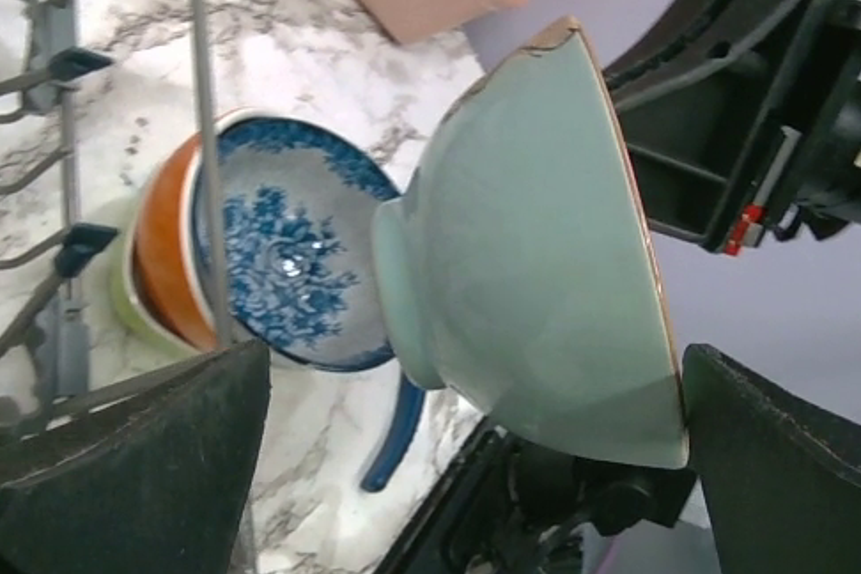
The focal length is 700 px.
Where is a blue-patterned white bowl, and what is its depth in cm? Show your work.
Position in the image: (305, 192)
Edges: (308, 123), (308, 364)
Apparent size = 364 - 123 = 241 px
True size ~ 11.1 cm
Distance from the camera = focal length * true size / apparent size = 700 * 11.1 / 241 = 32.2 cm
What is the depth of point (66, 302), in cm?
22.2
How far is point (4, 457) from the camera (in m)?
0.086
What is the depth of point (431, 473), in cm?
45.7
